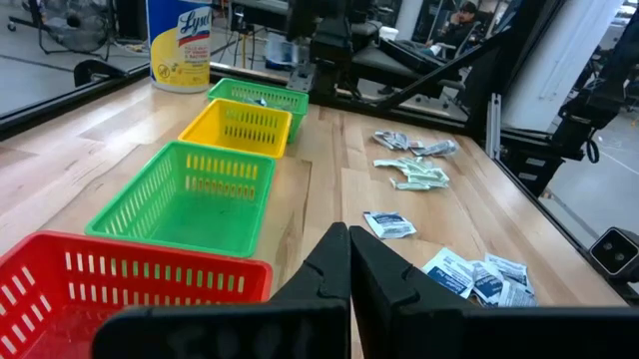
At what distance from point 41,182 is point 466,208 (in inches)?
21.84

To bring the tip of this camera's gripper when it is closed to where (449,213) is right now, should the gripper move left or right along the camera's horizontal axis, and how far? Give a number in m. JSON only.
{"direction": "right", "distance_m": 0.177}

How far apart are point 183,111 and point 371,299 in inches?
22.83

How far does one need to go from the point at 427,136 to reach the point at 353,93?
195mm

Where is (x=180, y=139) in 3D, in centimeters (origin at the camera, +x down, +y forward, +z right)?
(-5.1, 37.4, -16.5)

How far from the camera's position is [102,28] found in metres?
3.186

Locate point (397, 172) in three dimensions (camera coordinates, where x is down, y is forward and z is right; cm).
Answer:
(-1.8, 55.4, 12.9)

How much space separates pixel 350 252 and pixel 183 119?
53.8cm

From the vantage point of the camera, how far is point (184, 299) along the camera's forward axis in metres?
0.235

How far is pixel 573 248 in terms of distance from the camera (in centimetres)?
46.3

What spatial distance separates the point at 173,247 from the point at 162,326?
205 mm

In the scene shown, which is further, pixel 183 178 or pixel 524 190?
pixel 524 190

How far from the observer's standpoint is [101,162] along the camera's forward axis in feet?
1.345

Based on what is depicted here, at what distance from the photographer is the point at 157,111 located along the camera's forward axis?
0.552m

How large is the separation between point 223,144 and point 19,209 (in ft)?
0.834

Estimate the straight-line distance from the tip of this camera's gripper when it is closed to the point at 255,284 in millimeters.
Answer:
144

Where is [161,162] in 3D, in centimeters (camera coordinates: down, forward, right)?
(-2.1, 32.9, -16.5)

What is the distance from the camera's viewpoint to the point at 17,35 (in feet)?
10.249

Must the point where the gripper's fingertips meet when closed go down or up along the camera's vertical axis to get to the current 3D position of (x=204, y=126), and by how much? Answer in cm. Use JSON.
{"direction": "up", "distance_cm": 9.6}

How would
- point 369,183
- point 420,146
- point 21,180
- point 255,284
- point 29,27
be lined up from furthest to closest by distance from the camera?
point 29,27 > point 420,146 > point 369,183 > point 21,180 > point 255,284

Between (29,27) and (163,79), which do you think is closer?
(163,79)

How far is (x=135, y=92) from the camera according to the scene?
0.595m

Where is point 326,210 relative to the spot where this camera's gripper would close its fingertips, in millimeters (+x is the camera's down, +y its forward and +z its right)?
(18, 314, -4)

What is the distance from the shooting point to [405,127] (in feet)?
2.444

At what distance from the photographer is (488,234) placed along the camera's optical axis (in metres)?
0.448

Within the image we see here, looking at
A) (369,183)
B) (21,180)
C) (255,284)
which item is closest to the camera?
(255,284)
